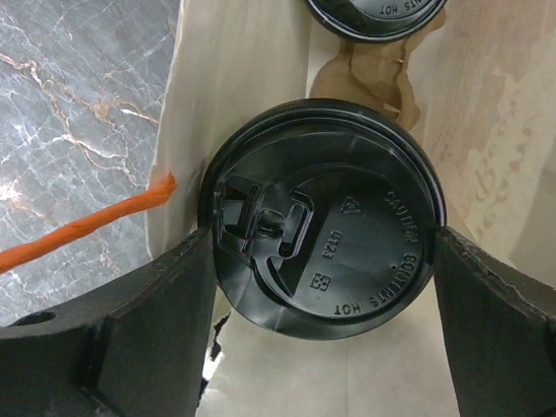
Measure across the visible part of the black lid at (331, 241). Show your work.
True size ~ 8.3 cm
Opposite edges: (287, 105), (361, 332)
Size in pixels = sqrt((361 - 287)**2 + (332 - 105)**2) = 239 px
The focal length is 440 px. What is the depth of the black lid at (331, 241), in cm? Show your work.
Depth = focal length * true size / size in pixels = 440 * 8.3 / 239 = 15.3 cm
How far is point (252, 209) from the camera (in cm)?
14.2
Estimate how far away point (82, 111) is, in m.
0.287
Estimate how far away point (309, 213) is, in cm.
14.5
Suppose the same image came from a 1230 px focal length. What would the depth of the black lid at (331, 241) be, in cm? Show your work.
Depth = focal length * true size / size in pixels = 1230 * 8.3 / 239 = 42.7 cm
